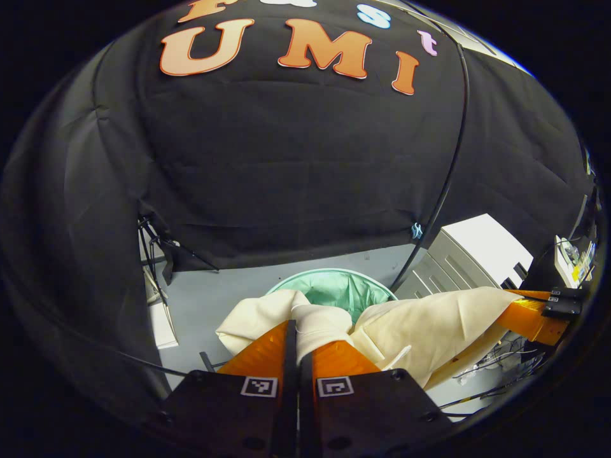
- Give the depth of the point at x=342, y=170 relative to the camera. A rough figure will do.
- 80 cm
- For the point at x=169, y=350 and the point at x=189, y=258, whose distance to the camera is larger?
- the point at x=189, y=258
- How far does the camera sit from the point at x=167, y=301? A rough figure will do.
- 75 cm
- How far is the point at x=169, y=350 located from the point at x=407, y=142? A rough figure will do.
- 144 cm
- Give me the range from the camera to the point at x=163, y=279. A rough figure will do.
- 85 cm
